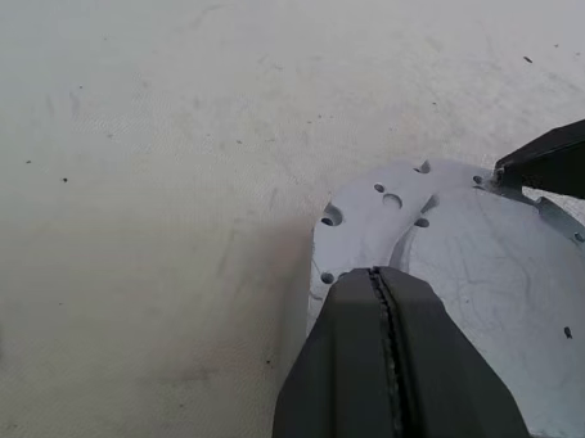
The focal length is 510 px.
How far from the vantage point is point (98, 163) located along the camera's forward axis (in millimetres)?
153

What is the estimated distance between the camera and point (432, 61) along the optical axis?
9.88 inches

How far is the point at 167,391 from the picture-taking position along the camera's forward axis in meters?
0.12

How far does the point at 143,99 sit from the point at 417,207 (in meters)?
0.10

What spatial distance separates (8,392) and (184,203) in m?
0.07

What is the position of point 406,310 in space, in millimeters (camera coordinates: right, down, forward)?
(17, 13, 72)

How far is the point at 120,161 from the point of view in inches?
6.12

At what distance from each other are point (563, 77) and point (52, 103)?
0.27m

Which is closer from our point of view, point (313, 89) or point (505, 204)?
point (505, 204)

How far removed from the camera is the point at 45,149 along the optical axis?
0.493 feet

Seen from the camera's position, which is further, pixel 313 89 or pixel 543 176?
pixel 313 89

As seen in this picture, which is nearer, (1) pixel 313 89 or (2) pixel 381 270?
(2) pixel 381 270

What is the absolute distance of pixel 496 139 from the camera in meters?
0.22

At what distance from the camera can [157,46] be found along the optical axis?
0.19 meters

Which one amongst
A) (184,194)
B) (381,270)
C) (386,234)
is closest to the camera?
(381,270)

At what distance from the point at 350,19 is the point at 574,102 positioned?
0.428 ft

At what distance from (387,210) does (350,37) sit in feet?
0.46

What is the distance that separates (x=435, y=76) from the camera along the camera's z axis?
0.24 m

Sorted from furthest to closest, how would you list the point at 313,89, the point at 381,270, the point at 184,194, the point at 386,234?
the point at 313,89
the point at 184,194
the point at 386,234
the point at 381,270

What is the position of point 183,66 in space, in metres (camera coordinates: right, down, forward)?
(-0.040, -0.056, 0.190)

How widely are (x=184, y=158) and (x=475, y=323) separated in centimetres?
10.1

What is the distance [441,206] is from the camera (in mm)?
129

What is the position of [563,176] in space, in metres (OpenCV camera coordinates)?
(0.078, -0.012, 0.140)
